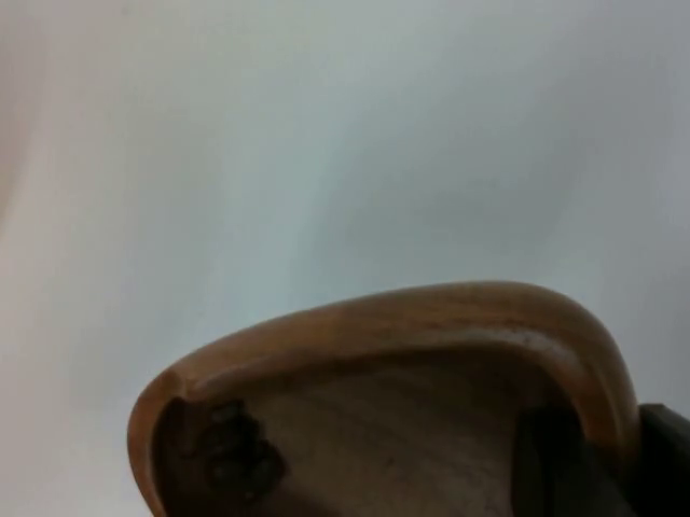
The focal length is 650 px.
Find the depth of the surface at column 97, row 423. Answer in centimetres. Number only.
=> 30
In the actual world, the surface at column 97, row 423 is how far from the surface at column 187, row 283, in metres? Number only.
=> 0.08
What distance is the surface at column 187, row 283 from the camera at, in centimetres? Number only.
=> 30
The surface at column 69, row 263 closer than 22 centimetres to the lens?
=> No.
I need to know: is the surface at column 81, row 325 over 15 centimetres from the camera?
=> Yes.
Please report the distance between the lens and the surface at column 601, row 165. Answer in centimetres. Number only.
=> 27
